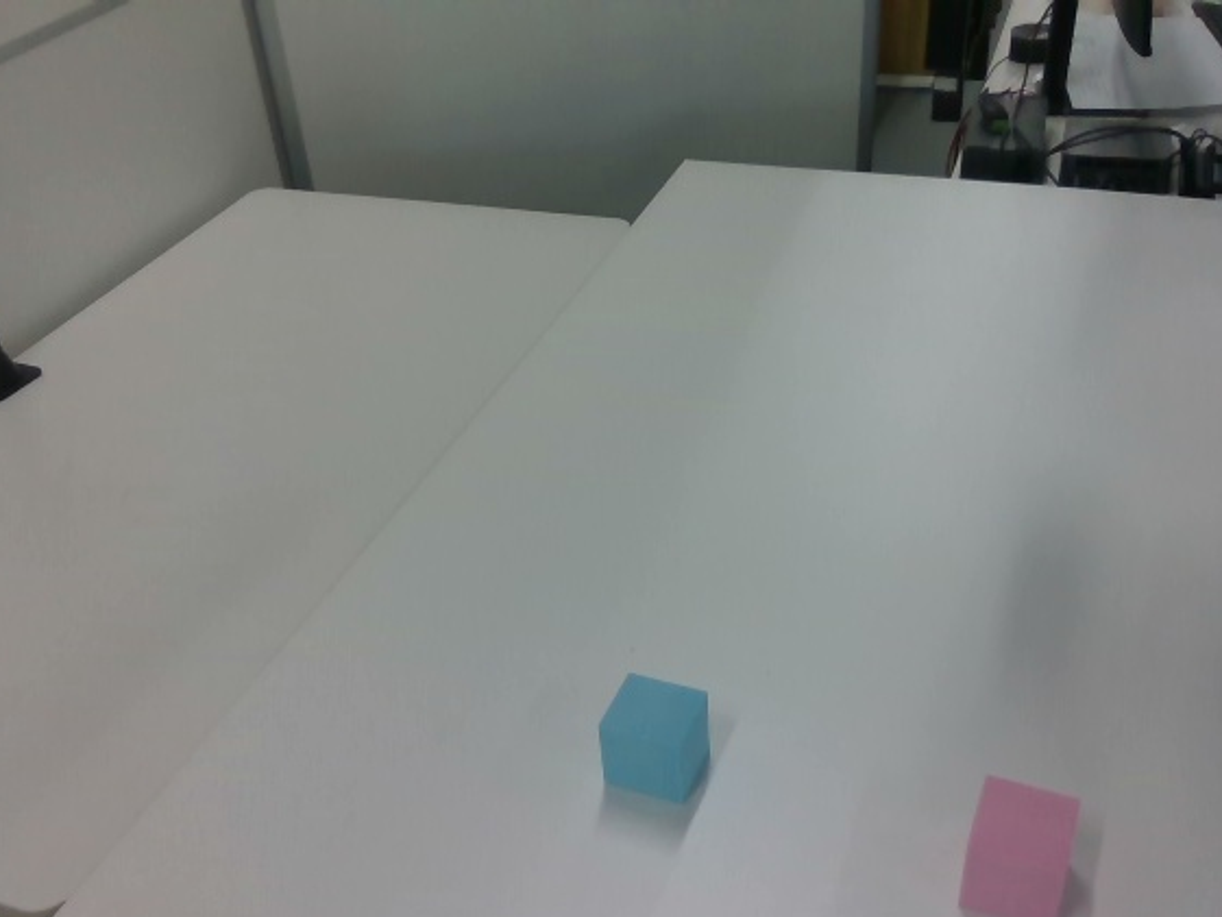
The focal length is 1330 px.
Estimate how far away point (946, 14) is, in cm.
94.0
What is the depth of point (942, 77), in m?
0.980
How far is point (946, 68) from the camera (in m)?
0.958
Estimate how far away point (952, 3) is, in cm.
93.5
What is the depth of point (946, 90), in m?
0.985
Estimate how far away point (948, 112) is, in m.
0.994
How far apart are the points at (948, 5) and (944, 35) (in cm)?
2.1
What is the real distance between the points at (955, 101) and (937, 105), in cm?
1.3
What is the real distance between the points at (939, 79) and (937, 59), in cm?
2.4
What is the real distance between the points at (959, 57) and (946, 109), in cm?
5.1
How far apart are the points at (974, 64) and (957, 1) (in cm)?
14.0
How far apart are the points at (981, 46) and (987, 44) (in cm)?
0.5
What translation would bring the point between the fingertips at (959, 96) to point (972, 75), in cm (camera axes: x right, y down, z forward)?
1.8, -2.7, 2.9
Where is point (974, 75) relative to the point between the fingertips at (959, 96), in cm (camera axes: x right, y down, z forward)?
2.0, -2.6, 2.8
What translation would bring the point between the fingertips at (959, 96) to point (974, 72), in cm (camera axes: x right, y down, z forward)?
2.0, -2.8, 2.7
